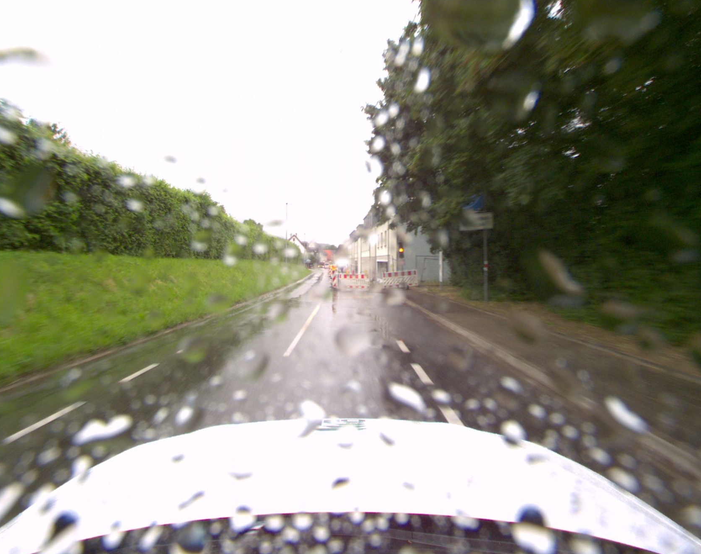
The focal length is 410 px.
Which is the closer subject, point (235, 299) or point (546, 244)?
point (546, 244)

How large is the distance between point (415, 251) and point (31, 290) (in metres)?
28.5

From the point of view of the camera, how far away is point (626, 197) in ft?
23.2

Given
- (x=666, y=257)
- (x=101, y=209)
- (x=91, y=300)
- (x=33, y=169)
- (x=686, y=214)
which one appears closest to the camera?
(x=686, y=214)

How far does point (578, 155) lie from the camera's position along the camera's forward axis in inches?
295

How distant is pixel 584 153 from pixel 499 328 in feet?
12.2

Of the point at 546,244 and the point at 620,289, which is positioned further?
the point at 546,244

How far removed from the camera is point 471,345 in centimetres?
763

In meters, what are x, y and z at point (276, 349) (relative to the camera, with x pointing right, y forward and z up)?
(-1.39, 7.47, -1.31)

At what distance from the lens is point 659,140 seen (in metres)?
5.90

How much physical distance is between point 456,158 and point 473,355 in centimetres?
385

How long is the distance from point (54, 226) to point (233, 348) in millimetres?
8399

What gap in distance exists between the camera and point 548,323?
920 cm

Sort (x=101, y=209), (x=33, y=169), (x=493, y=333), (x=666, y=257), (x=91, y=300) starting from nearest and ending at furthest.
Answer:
(x=666, y=257)
(x=493, y=333)
(x=91, y=300)
(x=33, y=169)
(x=101, y=209)

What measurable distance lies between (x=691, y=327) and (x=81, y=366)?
991cm

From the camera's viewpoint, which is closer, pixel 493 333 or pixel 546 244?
pixel 493 333

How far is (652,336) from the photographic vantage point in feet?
23.9

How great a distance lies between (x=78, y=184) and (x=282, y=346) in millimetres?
10218

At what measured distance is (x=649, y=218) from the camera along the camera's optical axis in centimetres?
685

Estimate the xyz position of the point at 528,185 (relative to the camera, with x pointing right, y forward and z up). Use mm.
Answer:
(2859, 6788, 1487)

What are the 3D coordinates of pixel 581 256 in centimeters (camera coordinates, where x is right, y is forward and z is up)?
(534, 984, 49)

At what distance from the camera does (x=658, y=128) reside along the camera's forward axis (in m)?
5.93

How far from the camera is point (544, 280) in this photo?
1247 centimetres
